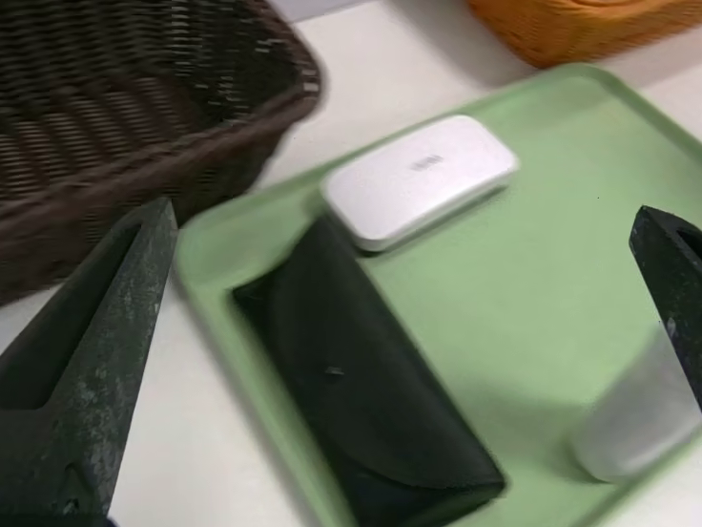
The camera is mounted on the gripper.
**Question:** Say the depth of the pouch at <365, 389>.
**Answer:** 30.1 cm

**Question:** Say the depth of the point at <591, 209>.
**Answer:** 42.4 cm

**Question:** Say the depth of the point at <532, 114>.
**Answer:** 47.7 cm

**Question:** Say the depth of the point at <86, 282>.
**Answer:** 9.3 cm

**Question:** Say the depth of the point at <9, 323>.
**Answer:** 34.7 cm

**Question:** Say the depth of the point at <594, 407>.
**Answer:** 29.8 cm

